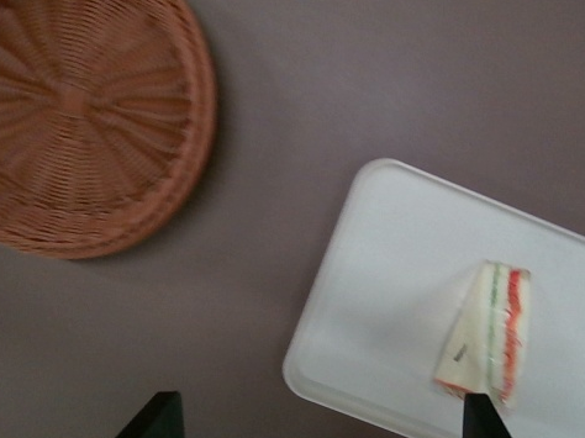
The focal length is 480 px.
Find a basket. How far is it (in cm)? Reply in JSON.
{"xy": [69, 91], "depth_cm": 46.1}
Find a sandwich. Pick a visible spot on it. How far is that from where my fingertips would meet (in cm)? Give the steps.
Where the fingertips would meet: at (326, 399), depth ~ 16.3 cm
Sandwich: at (491, 333), depth ~ 49.7 cm
Ahead = object depth - fingertip depth = 49.7 - 16.3 = 33.4 cm
Right of the fingertips ~ 14.6 cm
Down from the fingertips ~ 3.9 cm
Total distance = sqrt(ahead**2 + right**2 + down**2) = sqrt(33.4**2 + 14.6**2 + 3.9**2) = 36.7 cm
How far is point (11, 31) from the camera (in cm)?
45.7
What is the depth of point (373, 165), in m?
0.480
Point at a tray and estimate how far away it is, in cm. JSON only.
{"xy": [372, 312], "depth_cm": 50.2}
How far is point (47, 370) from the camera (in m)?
0.518
